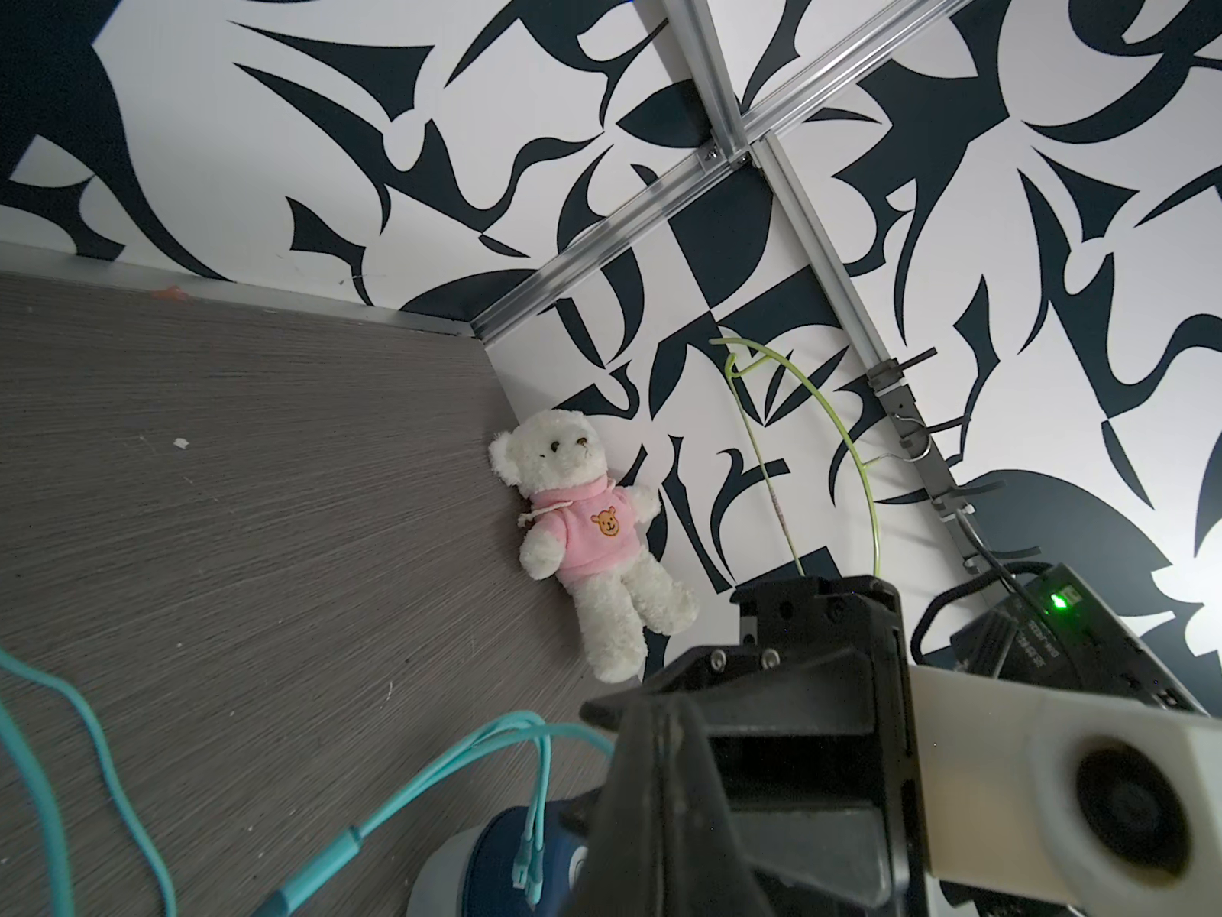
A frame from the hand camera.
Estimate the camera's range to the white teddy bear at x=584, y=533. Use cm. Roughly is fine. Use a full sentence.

Relative to the camera, the white teddy bear at x=584, y=533 sits at a depth of 61 cm.

